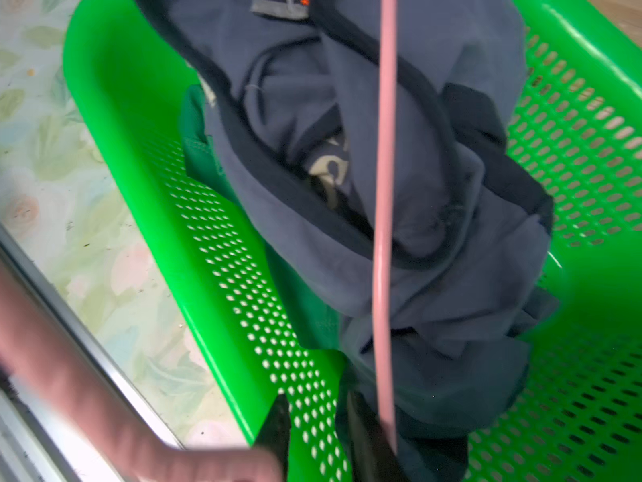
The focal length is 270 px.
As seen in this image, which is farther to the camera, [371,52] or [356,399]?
[371,52]

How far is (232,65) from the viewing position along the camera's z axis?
0.459 ft

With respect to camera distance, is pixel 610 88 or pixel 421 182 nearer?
pixel 421 182

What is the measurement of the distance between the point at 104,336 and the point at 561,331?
356mm

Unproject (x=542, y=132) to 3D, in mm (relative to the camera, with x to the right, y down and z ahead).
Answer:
(150, -68, 191)

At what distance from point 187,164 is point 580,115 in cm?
25.4

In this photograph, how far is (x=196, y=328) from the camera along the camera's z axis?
12.0 cm

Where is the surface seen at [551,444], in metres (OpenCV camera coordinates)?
(0.119, 0.098, 0.140)

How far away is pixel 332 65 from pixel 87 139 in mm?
267

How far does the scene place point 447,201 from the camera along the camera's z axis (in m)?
0.120

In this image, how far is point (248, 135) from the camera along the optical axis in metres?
0.136

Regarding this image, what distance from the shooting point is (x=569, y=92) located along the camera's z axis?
0.171 metres

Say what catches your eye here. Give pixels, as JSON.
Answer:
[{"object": "pink hanger", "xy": [384, 167]}]

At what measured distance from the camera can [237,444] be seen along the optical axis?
0.197 meters

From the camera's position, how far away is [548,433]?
0.477ft

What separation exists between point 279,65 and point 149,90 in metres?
0.120

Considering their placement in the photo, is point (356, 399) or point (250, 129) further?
point (250, 129)

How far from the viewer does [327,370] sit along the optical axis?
177 mm
